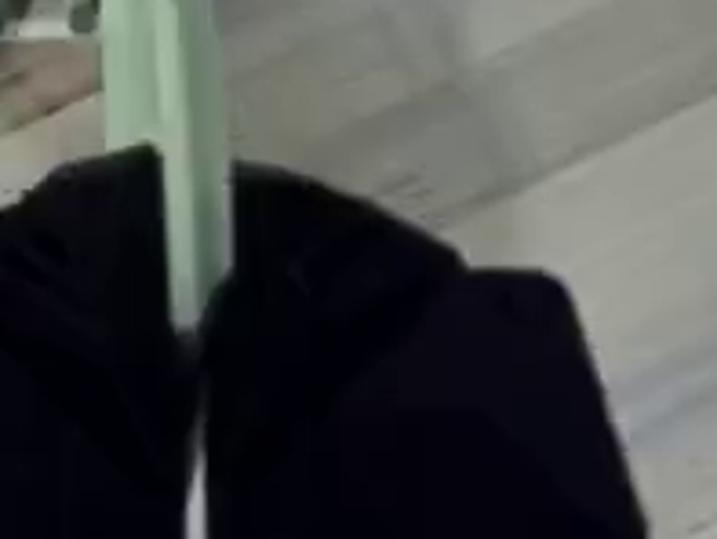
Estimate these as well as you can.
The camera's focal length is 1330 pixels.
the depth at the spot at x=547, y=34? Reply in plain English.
Roughly 44.0 centimeters.
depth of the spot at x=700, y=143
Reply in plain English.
Around 46.1 centimeters.
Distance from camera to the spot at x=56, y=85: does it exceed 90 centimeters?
No.
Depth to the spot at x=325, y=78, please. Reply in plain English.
It's roughly 42.6 centimeters from the lens.
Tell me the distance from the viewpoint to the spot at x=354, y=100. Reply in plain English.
It's roughly 43.0 centimeters from the lens.
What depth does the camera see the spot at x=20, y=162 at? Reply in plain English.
Looks like 41.0 centimeters.
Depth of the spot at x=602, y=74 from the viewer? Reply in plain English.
It's about 44.7 centimeters away.
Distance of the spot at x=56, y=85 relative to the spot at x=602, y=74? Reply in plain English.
Best guess: 17.9 centimeters.
